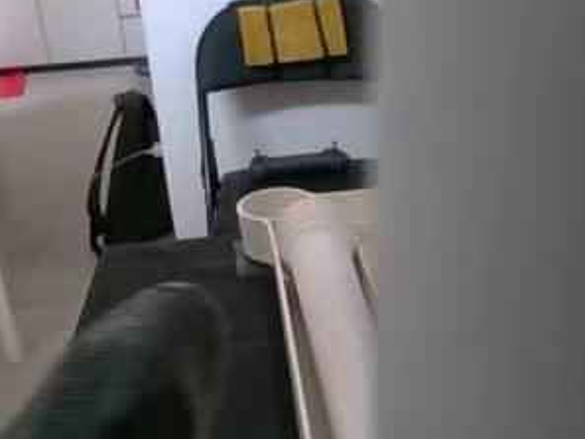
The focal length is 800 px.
For this image, is the spot at pixel 115,396 less than 9.6 cm away from the camera? (yes/no)
Yes.
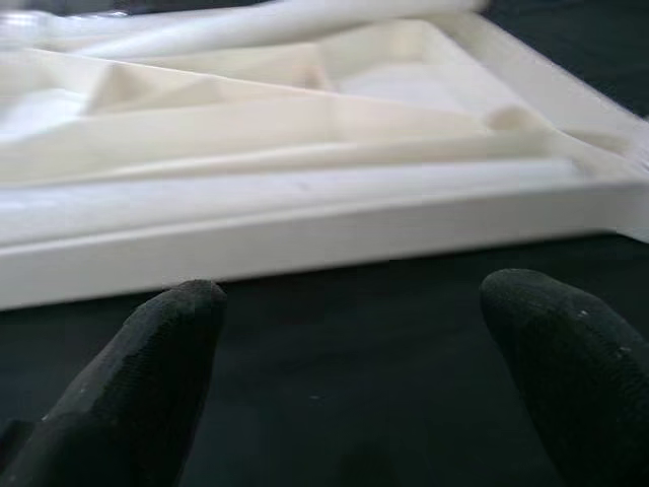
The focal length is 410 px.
For this image, is the spot at pixel 390,463 less than 22 cm away from the camera? (yes/no)
Yes.
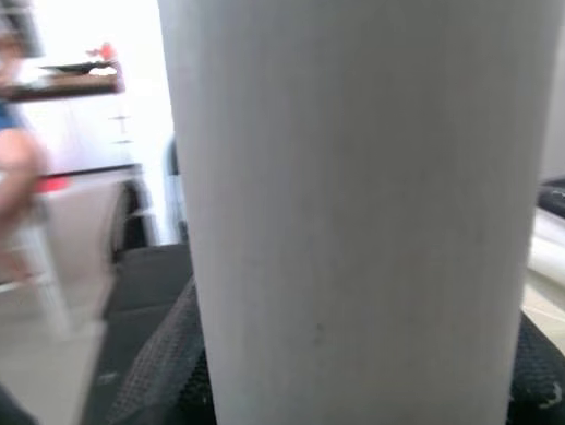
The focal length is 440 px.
For this image, is the spot at pixel 562,362 less than 9.5 cm away from the camera? (yes/no)
Yes.
